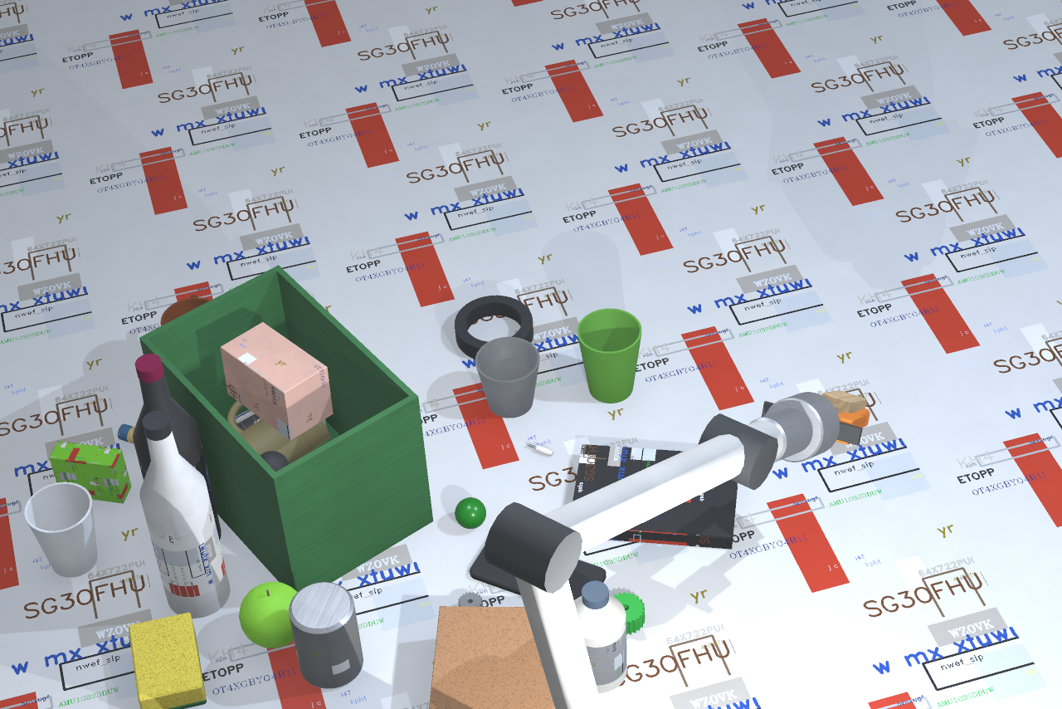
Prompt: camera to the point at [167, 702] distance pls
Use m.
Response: 2.38 m

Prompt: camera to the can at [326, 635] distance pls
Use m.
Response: 2.34 m

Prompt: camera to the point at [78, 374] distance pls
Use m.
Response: 2.80 m

